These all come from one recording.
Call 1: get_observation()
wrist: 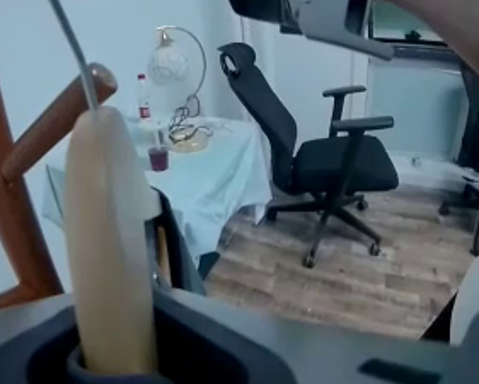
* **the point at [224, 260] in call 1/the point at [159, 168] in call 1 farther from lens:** the point at [224, 260] in call 1
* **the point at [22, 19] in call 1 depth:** 48.6cm
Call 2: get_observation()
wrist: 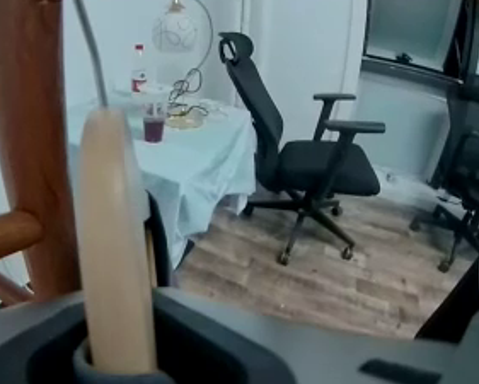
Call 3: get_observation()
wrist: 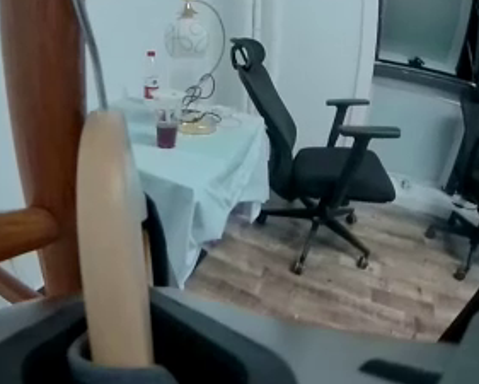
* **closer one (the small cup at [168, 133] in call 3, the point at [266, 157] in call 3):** the small cup at [168, 133] in call 3
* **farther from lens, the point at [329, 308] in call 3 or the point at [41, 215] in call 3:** the point at [329, 308] in call 3
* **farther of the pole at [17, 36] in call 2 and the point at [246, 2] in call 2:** the point at [246, 2] in call 2
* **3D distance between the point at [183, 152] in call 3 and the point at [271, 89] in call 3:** 79.0cm
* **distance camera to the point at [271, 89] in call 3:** 126.1cm
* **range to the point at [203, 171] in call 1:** 72.6cm
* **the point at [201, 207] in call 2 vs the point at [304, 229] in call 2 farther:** the point at [304, 229] in call 2
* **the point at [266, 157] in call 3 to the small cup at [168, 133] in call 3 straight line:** 46.7cm
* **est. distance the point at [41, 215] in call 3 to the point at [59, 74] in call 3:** 5.9cm
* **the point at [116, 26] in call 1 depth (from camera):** 87.9cm
